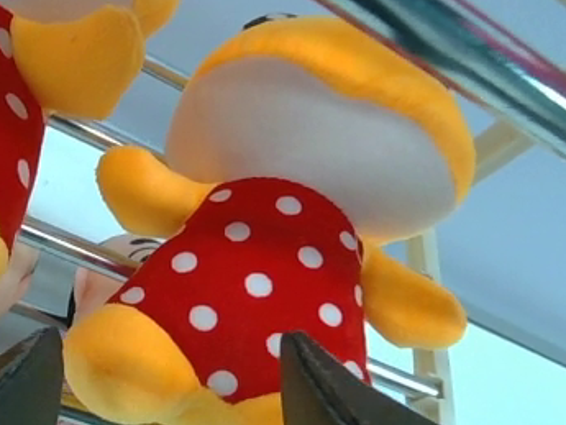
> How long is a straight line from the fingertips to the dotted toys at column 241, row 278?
0.052 m.
